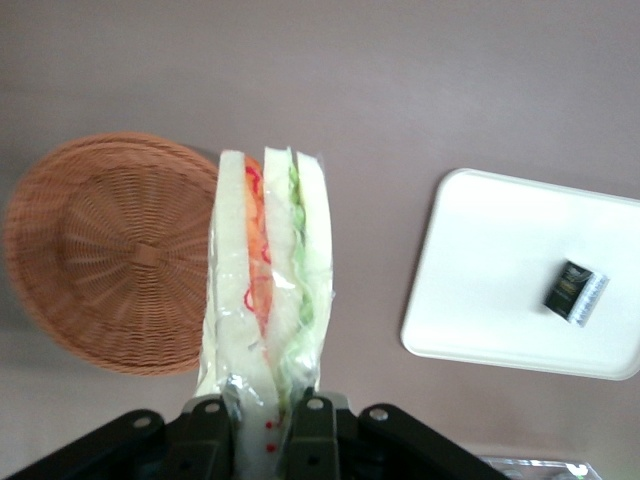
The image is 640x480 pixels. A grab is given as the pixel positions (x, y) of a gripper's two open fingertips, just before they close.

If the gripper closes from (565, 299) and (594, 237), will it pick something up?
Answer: No

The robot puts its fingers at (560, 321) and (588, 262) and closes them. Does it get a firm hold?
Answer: Yes

